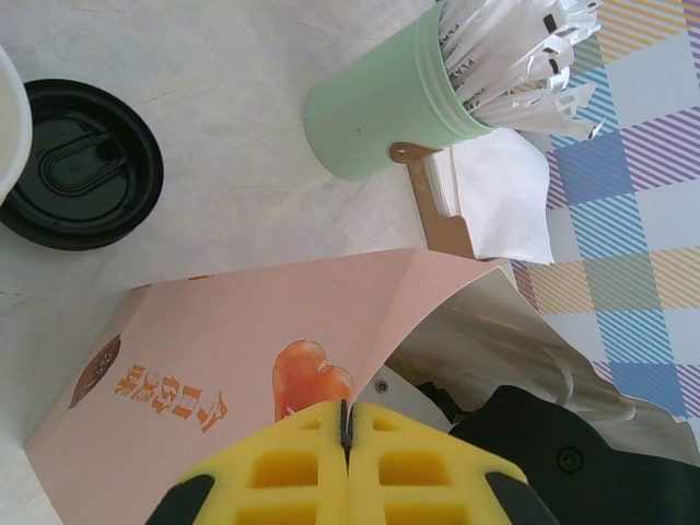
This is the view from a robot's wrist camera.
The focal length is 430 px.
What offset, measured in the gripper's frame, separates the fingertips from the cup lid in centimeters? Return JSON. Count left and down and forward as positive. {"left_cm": 15.6, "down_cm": -1.5, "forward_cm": 18.1}
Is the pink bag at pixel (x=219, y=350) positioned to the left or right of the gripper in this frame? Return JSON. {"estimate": "left"}
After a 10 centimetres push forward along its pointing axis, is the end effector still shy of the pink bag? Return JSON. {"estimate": false}
